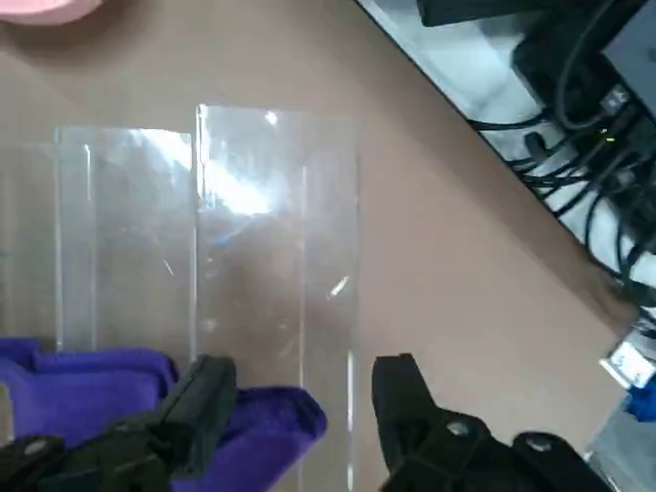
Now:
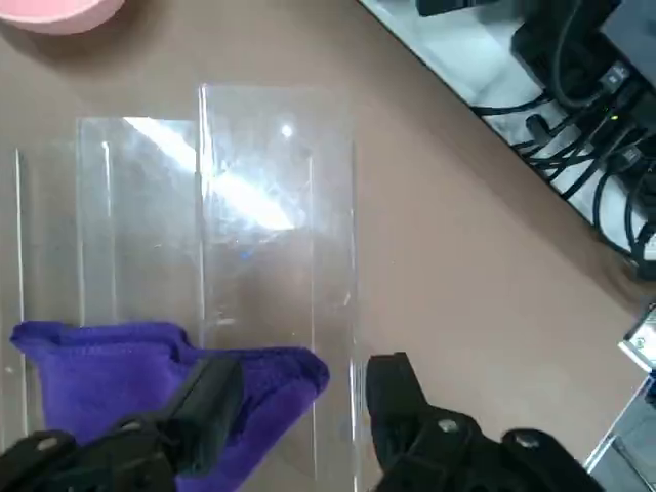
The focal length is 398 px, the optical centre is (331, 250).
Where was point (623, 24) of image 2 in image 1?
[626, 48]
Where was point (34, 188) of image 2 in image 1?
[6, 192]
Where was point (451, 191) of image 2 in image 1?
[446, 207]
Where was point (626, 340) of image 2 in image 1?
[608, 358]
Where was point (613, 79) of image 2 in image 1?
[612, 103]
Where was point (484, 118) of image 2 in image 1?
[481, 133]
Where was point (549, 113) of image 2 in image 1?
[547, 132]
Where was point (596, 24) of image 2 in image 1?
[598, 46]
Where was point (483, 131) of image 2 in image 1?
[480, 146]
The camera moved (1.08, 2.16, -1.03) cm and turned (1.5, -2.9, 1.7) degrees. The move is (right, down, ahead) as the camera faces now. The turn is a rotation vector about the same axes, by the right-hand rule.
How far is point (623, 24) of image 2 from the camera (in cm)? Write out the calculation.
In image 1: (626, 48)
Lens distortion: small
Without the rotation = (626, 48) rotated by (-1.5, 2.9, -1.7) degrees = (648, 44)
Disparity in x = 648 − 623 = 25 px
Pixels from centre = 648 − 331 = 317 px
Depth = (focal length × move right − pixels from centre × move ahead) ÷ disparity = (398 × 1.08 − 317 × (-1.03)) ÷ 25 = (429.84 − (-326.51)) ÷ 25 = 756.35 ÷ 25 = 30.3 cm
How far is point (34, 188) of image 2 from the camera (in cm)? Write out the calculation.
In image 1: (6, 192)
Lens distortion: small
Without the rotation = (6, 192) rotated by (-1.5, 2.9, -1.7) degrees = (38, 214)
Disparity in y = 214 − 188 = 26 px
Pixels from centre = 214 − 250 = -36 px
Depth = (focal length × move down − pixels from centre × move ahead) ÷ disparity = (398 × 2.16 − (-36) × (-1.03)) ÷ 26 = (859.68 − 37.08) ÷ 26 = 822.6 ÷ 26 = 31.6 cm
